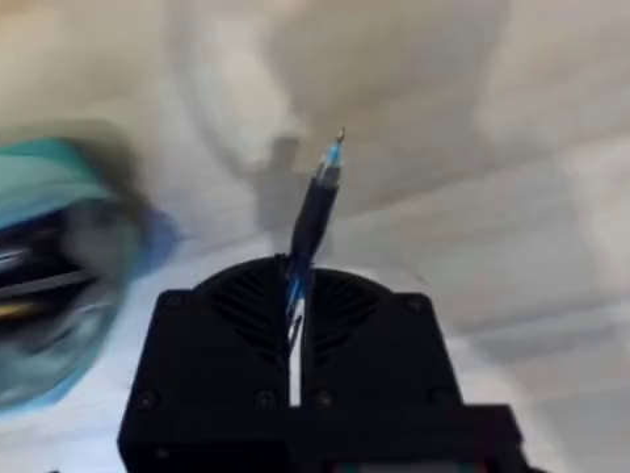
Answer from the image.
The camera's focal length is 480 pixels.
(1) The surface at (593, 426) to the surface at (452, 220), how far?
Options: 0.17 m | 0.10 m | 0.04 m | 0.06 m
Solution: 0.17 m
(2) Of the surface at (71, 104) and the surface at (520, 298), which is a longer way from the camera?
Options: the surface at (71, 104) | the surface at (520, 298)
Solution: the surface at (520, 298)
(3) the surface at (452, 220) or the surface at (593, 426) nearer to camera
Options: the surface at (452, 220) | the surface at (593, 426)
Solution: the surface at (452, 220)
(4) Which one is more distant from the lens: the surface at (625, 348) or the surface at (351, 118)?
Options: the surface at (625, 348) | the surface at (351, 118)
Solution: the surface at (625, 348)
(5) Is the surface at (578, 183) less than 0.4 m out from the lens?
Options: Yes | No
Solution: Yes
